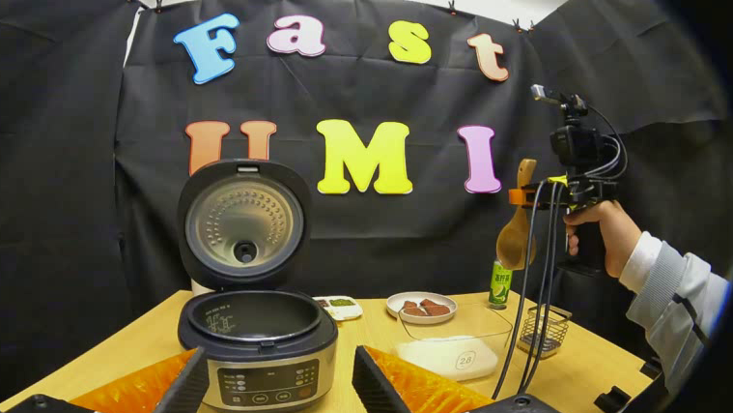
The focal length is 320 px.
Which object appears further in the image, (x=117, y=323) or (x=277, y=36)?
(x=277, y=36)

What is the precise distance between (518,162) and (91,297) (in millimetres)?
1710

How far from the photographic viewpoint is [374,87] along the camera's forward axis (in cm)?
112.4

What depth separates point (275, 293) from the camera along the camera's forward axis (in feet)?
1.625

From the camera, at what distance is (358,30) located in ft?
3.576

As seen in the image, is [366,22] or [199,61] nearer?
[199,61]

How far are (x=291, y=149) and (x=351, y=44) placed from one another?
1.853 ft

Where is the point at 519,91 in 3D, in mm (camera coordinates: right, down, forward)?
(745, -594, 1223)

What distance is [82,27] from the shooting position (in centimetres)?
54.0

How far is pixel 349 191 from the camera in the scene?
3.590 feet

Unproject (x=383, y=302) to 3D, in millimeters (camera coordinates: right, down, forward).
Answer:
(64, 333, 916)

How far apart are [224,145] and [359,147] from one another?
0.486 metres

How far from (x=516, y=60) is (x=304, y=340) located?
5.201 ft

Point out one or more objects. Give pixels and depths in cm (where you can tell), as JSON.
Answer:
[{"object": "rice cooker", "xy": [258, 342], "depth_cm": 32.5}, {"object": "chopstick holder", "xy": [544, 330]}, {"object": "rice container", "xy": [457, 349], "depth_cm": 48.3}]

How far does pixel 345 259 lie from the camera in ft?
3.519

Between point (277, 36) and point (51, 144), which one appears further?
point (277, 36)

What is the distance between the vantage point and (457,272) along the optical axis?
1.168m

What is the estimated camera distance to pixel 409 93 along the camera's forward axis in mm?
1157
